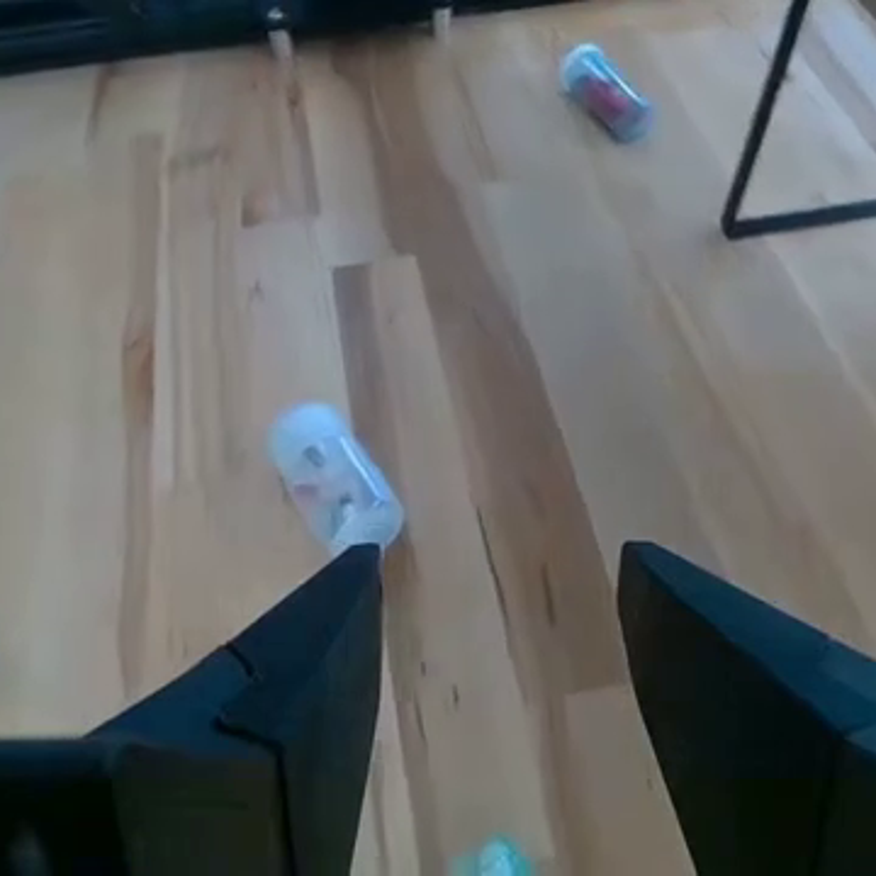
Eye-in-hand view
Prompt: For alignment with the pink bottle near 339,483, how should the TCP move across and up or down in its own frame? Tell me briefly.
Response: Move the gripper 5.0 centimetres left and 7.0 centimetres down.

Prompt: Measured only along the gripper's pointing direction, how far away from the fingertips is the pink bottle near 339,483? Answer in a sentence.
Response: Moving straight along its axis, the tool tip reaches the level of the pink bottle near 339,483 after 19.0 centimetres.

